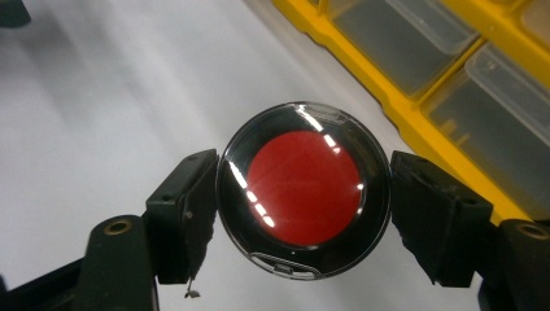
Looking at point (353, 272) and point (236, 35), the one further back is point (236, 35).
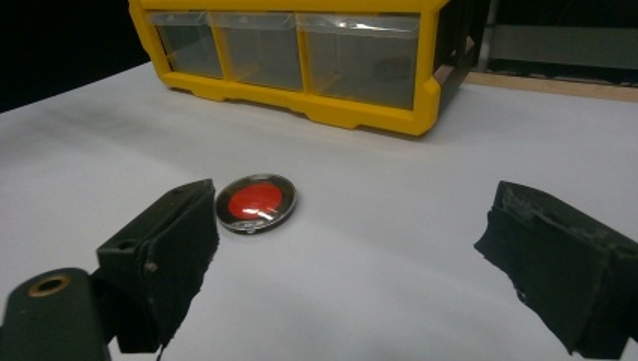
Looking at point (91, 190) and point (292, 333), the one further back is point (91, 190).
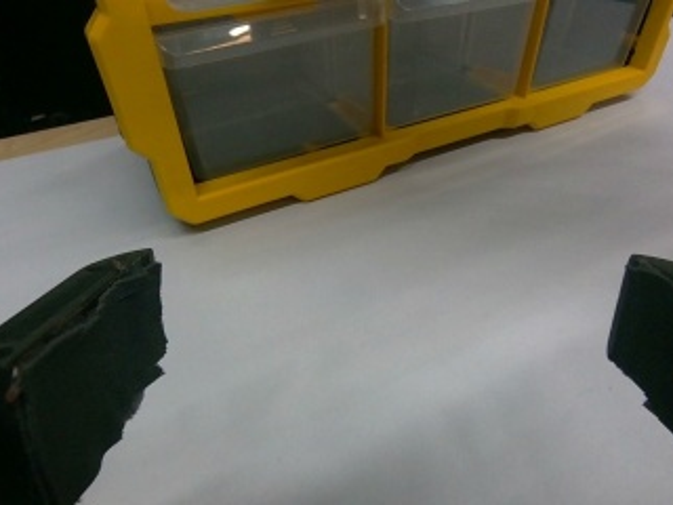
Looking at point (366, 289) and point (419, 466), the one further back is point (366, 289).
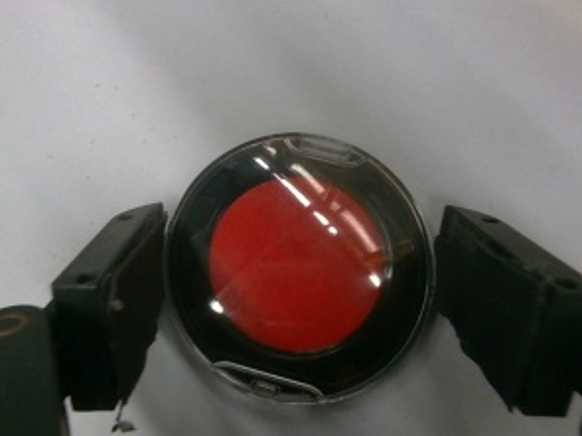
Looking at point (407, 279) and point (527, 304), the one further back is point (407, 279).
